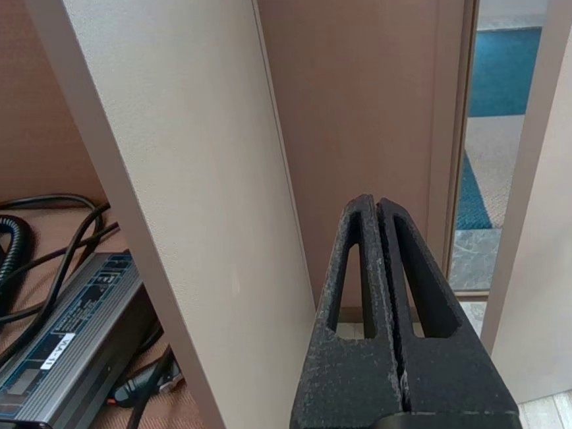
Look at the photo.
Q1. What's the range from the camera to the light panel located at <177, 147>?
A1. ~35.2 cm

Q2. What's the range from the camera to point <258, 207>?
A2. ~56.2 cm

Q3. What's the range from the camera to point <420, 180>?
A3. ~77.6 cm

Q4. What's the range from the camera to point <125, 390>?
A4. ~42.9 cm

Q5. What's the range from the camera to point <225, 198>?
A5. ~44.7 cm

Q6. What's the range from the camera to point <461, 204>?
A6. ~129.3 cm

